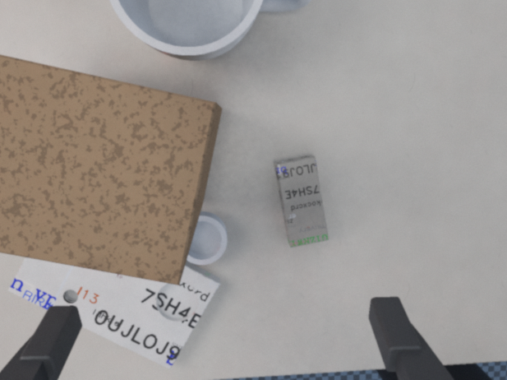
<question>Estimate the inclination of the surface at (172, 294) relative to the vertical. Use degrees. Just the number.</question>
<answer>90</answer>
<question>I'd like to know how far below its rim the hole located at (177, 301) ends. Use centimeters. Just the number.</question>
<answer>0.5</answer>
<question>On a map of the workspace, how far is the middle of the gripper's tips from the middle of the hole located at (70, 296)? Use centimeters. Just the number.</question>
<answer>13.2</answer>
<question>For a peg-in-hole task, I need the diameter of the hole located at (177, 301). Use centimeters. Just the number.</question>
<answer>3.1</answer>
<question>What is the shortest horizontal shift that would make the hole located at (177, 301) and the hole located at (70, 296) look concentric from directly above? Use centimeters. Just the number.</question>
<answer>7.6</answer>
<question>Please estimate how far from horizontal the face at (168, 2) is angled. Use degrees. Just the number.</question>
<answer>0</answer>
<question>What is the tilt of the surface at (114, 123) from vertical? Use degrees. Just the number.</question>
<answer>90</answer>
